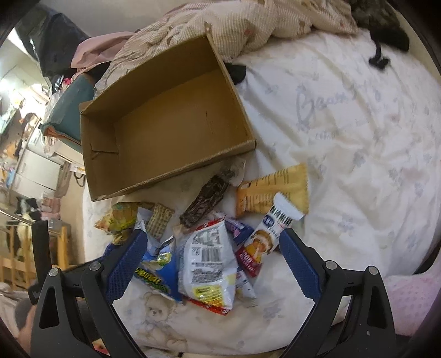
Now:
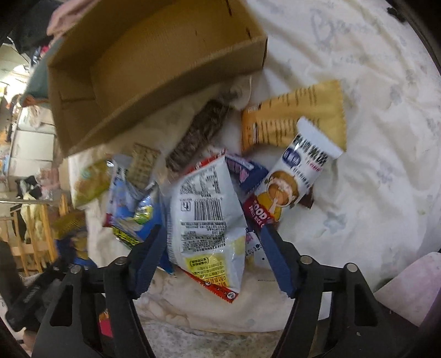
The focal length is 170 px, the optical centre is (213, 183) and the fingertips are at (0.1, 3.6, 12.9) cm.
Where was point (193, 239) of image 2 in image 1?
[199, 274]
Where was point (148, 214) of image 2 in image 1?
[168, 259]
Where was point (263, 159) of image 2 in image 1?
[250, 221]
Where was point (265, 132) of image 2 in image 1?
[252, 203]
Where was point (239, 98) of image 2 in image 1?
[236, 176]
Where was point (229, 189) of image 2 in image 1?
[226, 241]
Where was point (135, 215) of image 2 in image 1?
[158, 259]
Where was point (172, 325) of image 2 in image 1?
[171, 351]
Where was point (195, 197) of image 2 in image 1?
[202, 246]
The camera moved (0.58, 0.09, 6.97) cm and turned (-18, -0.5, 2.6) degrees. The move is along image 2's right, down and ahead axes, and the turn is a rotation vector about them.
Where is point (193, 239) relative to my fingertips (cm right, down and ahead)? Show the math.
In image 1: (199, 274)
Lens distortion: too large to triangulate
Depth by eye ≈ 13.4 cm
Right of the camera ≈ -1.7 cm
Down from the camera ≈ 4.6 cm
From the fingertips = (right, down, depth) - fingertips = (-1.7, 4.6, 13.4) - (0.1, 3.6, 12.9) = (-1.8, 1.0, 0.5) cm
Would closing now pinch that exact spot? maybe
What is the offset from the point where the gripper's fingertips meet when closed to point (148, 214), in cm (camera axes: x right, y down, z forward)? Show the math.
In image 1: (168, 259)
Lens distortion: significant, but it mostly cancels in the depth
Corrected for the turn = (168, 259) rotated by (18, 0.5, -2.6) degrees = (175, 203)
Parallax in x = 175 - 148 = 27 px
Pixels from centre = 175 - 213 = -38 px
Depth = (focal length × move right - pixels from centre × move ahead) / parallax = (170 × 0.58 - (-38) × 6.97) / 27 = (98.6 - (-264.86)) / 27 = 363.46 / 27 = 13.5 cm
Right of the camera ≈ -5.5 cm
Down from the camera ≈ 2.7 cm
From the fingertips = (right, down, depth) - fingertips = (-5.5, 2.7, 13.5) - (0.1, 3.6, 12.9) = (-5.6, -0.9, 0.6) cm
Would closing now pinch that exact spot? no
